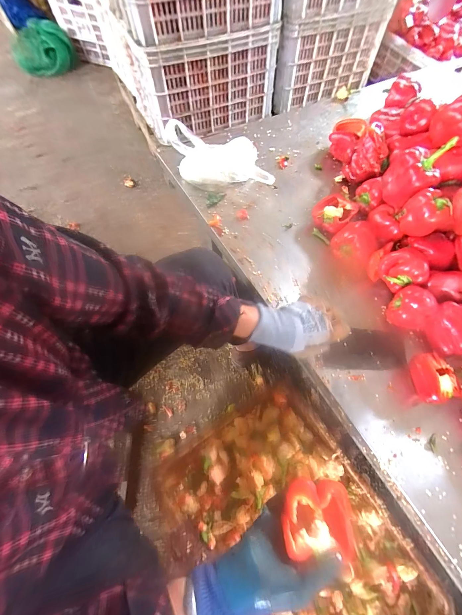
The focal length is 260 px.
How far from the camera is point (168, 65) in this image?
37.01 inches

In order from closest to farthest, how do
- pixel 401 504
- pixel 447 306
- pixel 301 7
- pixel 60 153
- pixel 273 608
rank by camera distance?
pixel 273 608 < pixel 401 504 < pixel 447 306 < pixel 301 7 < pixel 60 153

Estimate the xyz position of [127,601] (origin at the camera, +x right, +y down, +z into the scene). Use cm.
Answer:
(-10.8, 31.6, 25.3)

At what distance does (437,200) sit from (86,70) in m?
1.916

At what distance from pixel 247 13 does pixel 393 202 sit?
846mm

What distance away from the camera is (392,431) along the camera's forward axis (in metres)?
0.420

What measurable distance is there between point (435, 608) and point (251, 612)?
42.9 cm

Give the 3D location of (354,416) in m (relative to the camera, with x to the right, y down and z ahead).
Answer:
(0.226, 0.202, 0.435)

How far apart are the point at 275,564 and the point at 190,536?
0.262 m

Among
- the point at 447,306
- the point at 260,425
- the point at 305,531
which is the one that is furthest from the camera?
the point at 260,425

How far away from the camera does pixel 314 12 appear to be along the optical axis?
3.303ft

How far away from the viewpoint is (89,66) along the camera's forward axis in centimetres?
161.7

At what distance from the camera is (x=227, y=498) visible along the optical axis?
49.1cm

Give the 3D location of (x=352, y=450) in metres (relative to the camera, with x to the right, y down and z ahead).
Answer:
(0.370, 0.439, 0.716)

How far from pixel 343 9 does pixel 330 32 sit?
0.071 meters

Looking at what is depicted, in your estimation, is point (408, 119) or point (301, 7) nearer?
point (408, 119)

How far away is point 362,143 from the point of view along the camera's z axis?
678 mm

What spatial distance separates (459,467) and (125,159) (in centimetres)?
157.4

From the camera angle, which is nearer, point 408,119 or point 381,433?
point 381,433

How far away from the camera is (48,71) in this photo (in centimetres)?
161.2

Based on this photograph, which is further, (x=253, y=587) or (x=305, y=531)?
(x=305, y=531)

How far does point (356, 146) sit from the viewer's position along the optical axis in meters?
0.692

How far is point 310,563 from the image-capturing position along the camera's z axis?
252 millimetres
